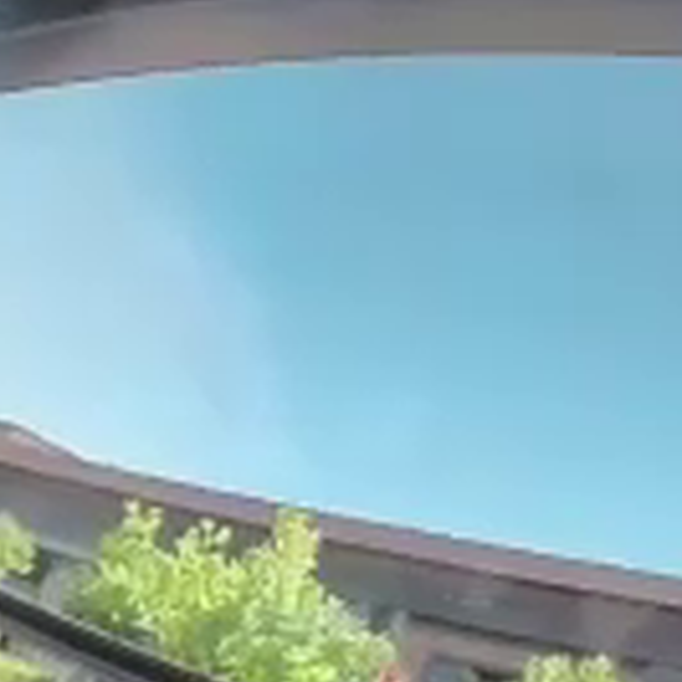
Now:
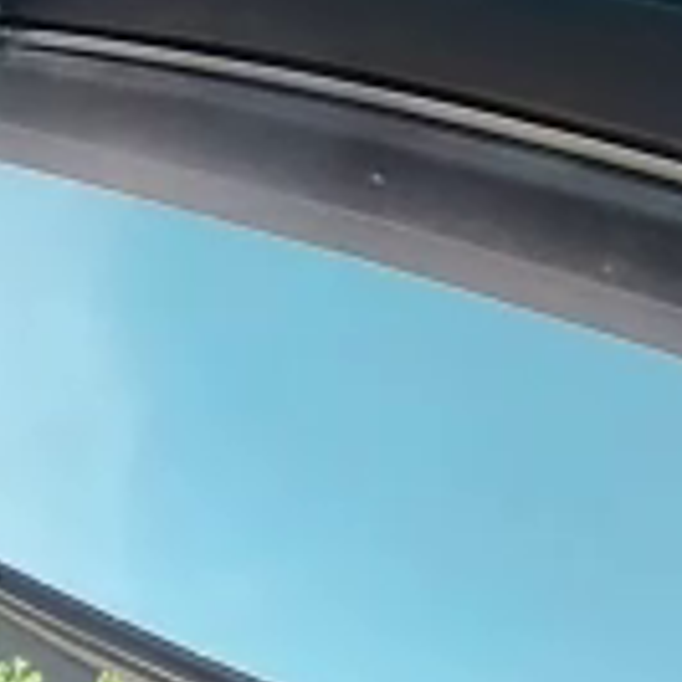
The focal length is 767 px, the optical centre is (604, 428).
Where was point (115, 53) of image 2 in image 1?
out of view
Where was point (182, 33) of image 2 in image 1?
out of view
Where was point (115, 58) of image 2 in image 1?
out of view
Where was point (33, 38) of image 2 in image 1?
out of view
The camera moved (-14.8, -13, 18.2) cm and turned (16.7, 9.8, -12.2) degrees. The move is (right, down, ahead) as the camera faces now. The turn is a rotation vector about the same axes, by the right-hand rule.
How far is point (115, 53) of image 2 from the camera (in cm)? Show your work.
Same point in image 1: out of view, so can't triangulate
Estimated depth ~ 41.8 cm
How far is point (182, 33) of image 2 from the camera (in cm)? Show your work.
Same point in image 1: out of view, so can't triangulate
Estimated depth ~ 40.1 cm
